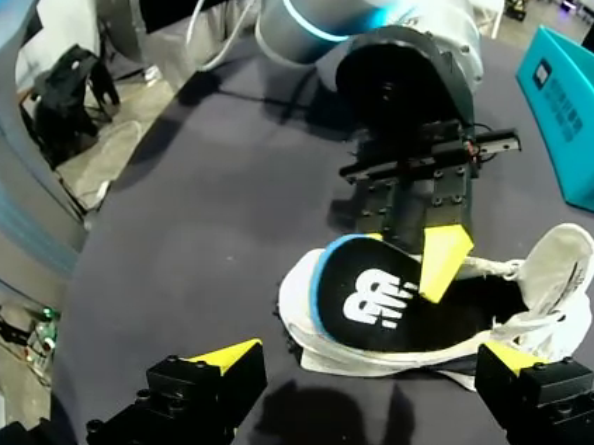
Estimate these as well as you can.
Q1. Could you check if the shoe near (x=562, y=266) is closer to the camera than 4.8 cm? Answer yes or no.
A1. No.

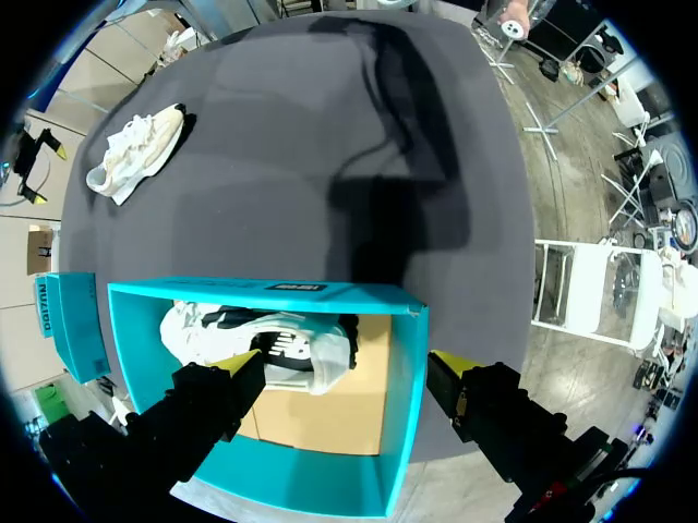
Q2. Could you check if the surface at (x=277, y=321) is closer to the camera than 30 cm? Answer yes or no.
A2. Yes.

